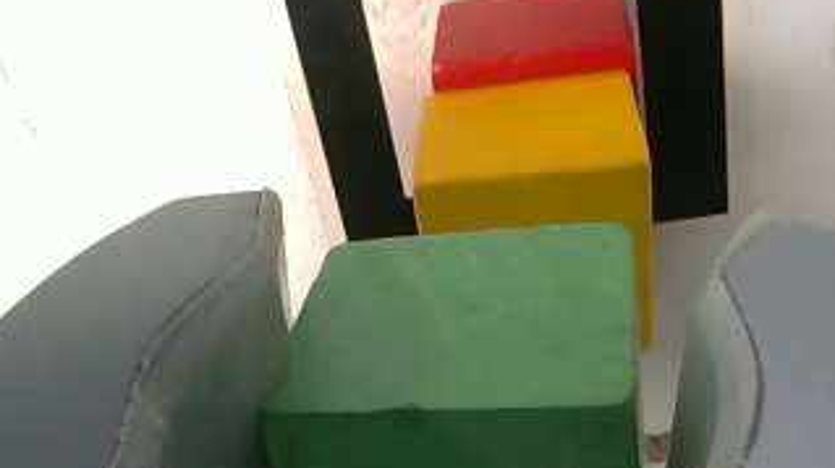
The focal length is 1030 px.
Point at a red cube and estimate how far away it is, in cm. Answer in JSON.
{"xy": [532, 32], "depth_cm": 21.0}
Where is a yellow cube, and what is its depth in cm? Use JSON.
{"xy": [532, 158], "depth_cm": 17.8}
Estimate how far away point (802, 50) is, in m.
0.232
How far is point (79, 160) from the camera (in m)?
0.280
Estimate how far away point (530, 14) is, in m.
0.220
